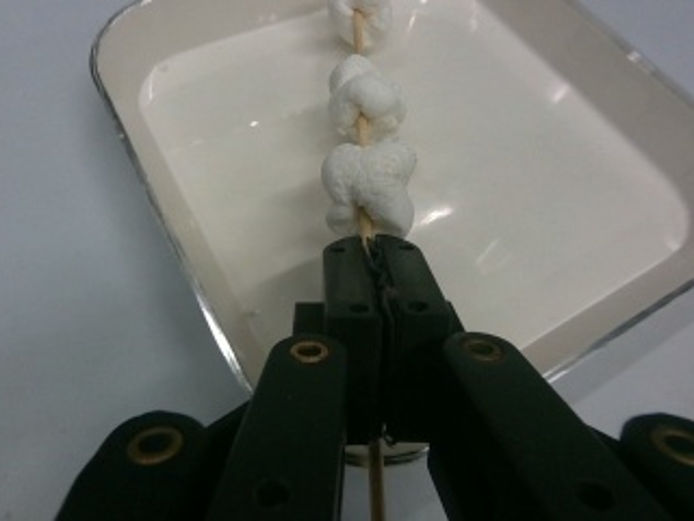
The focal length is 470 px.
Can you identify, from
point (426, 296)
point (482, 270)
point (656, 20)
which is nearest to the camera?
point (426, 296)

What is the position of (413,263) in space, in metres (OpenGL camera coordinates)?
(0.012, -0.001, -0.090)

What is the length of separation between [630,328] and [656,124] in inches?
2.64

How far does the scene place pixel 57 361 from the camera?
0.353ft

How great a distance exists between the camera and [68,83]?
0.485 feet

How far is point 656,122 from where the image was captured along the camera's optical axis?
0.149 metres

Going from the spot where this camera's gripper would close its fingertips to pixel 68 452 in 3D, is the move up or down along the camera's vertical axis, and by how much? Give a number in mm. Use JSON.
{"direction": "down", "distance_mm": 34}

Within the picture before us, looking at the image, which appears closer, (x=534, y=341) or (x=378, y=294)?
(x=378, y=294)

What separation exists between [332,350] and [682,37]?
205 millimetres

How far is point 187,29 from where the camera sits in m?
0.151

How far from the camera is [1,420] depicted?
0.100 meters

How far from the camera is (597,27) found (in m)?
0.156

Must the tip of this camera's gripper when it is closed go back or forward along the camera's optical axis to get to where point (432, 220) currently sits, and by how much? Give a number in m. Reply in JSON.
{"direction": "forward", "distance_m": 0.022}

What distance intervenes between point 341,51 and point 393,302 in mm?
117

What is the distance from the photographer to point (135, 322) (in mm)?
114

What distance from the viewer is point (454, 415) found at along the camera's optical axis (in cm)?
6.7

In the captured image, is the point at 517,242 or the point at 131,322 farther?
the point at 517,242

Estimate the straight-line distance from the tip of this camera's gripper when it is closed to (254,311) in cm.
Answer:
2.8

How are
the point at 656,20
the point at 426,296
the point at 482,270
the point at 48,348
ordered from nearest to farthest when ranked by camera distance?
1. the point at 426,296
2. the point at 48,348
3. the point at 482,270
4. the point at 656,20

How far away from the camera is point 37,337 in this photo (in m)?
0.110

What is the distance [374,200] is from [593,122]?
0.104m

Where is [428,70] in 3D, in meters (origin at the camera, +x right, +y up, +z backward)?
(0.028, 0.066, -0.165)

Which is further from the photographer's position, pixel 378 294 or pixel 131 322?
pixel 131 322

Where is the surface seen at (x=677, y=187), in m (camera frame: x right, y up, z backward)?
(0.100, 0.022, -0.147)

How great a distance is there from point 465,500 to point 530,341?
6.4cm

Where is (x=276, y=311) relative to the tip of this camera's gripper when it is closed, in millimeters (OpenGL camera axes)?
(-22, -5, -4)

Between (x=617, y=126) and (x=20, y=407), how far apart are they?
0.187 metres
